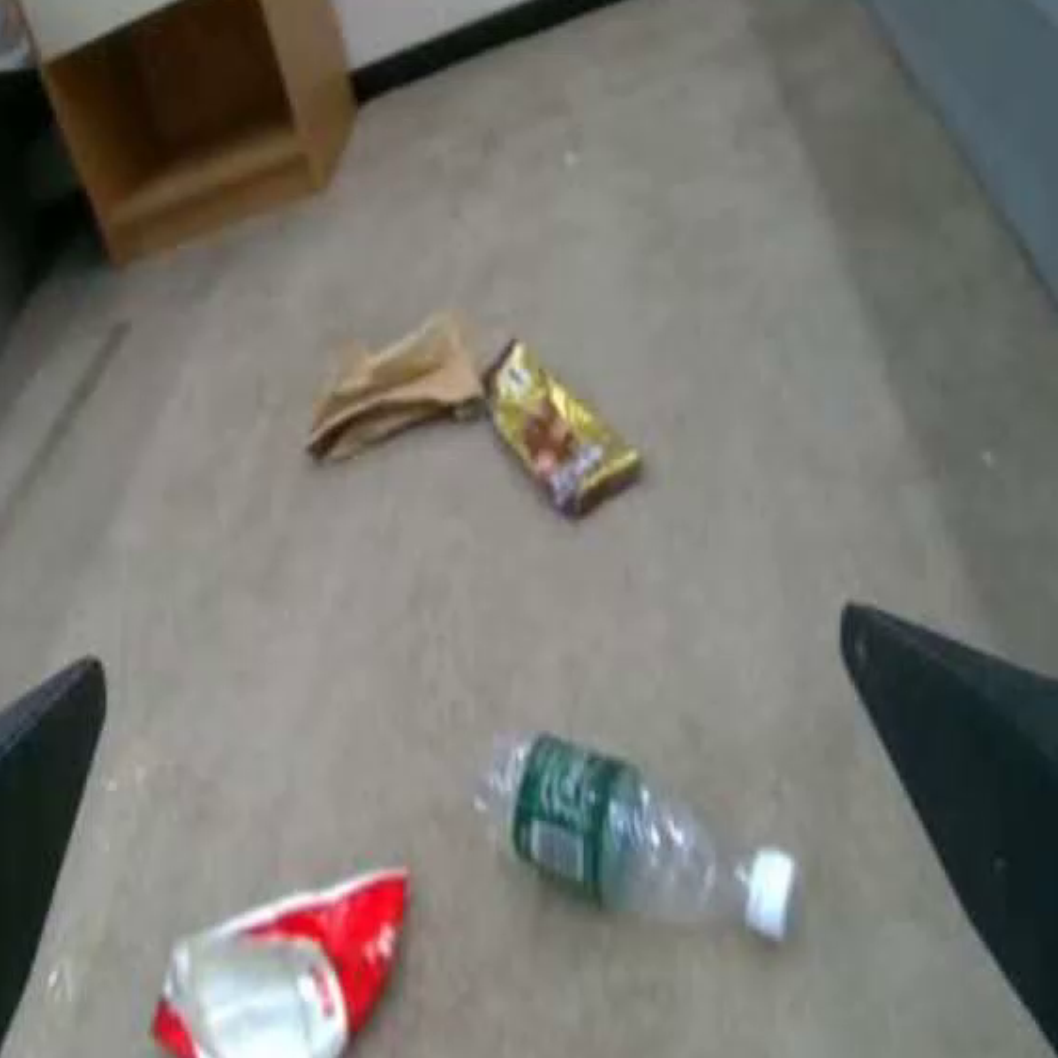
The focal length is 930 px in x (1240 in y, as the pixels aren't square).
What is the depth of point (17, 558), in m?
1.069
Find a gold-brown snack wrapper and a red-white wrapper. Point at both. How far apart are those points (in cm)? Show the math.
Gold-brown snack wrapper: at (569, 448), depth ≈ 80.4 cm
Red-white wrapper: at (268, 991), depth ≈ 53.5 cm
Gap across the image ≈ 34.0 cm
Depth gap = 80.4 − 53.5 = 26.9 cm
Straight-line distance = √(gap across the image² + depth gap²) = √(34.0² + 26.9²) = 43.4 cm
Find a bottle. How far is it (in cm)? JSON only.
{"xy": [575, 812], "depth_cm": 50.9}
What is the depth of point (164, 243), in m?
1.604
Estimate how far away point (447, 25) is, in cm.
167.8
